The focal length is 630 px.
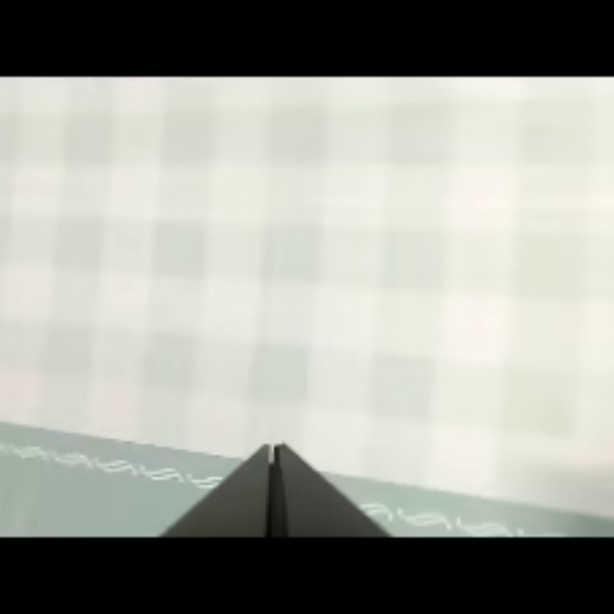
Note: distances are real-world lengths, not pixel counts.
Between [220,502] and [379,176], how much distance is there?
309 mm

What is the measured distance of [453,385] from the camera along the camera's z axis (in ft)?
1.28

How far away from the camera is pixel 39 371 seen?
466 mm

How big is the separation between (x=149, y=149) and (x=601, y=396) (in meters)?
0.34

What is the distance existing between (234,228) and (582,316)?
0.23 metres

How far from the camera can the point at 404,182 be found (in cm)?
40.3

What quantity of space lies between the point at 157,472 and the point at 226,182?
20.7 cm

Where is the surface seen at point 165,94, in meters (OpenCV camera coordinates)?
(-0.072, -0.176, 0.448)

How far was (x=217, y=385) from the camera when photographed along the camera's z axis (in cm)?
42.9

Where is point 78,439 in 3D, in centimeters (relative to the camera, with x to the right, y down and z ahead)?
(-13.6, 7.1, 45.4)

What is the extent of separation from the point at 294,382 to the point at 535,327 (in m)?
0.15

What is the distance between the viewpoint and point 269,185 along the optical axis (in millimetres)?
426

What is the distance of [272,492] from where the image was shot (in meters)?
0.17

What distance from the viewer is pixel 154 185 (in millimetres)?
449

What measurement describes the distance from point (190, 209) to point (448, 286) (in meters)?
0.18

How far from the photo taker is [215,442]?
16.85 inches

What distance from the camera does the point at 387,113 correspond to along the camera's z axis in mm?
408

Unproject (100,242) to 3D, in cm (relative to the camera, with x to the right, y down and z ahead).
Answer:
(-12.1, -7.2, 45.8)
